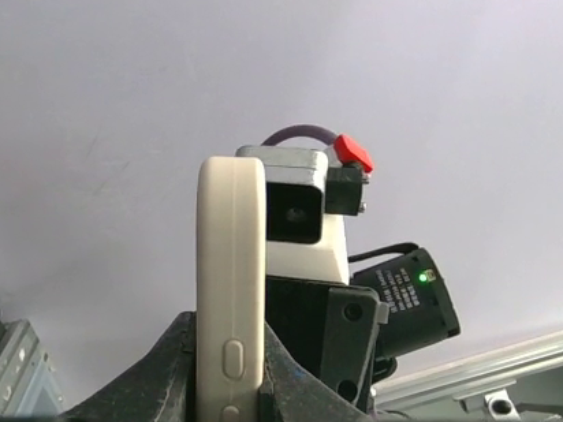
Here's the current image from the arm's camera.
Of the surface at (x=309, y=321) and the surface at (x=130, y=363), the camera is farther from the surface at (x=130, y=363).
Along the camera's viewing axis, the surface at (x=545, y=115) is 71 centimetres out.
Taking the surface at (x=455, y=322) as the reference, the surface at (x=47, y=191) is farther away by 34 centimetres.
The Euclidean distance from the surface at (x=515, y=376) to the surface at (x=545, y=115) measures 39 centimetres.
By my estimate, the surface at (x=515, y=376) is 83 centimetres from the camera.
The surface at (x=116, y=346) sits 76 centimetres from the camera.
